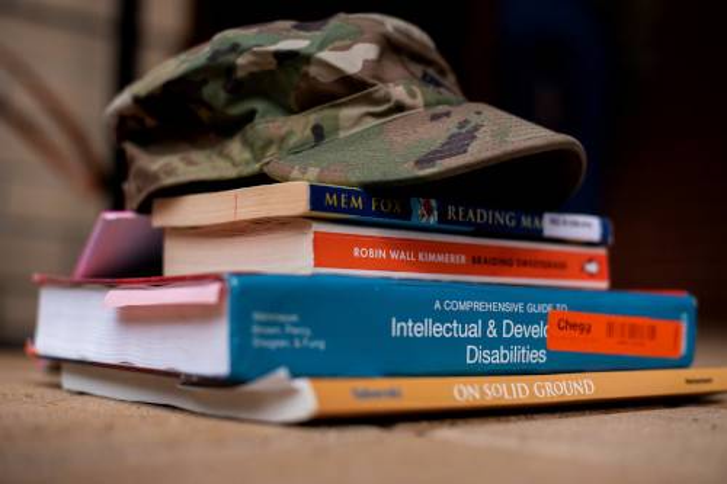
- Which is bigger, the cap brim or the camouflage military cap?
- I'd go with the camouflage military cap.
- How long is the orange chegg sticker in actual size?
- About 3.0 inches, I think.
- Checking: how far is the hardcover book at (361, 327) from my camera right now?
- The hardcover book at (361, 327) sits about 29.8 inches away.
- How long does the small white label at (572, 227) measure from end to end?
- close to 1.4 inches
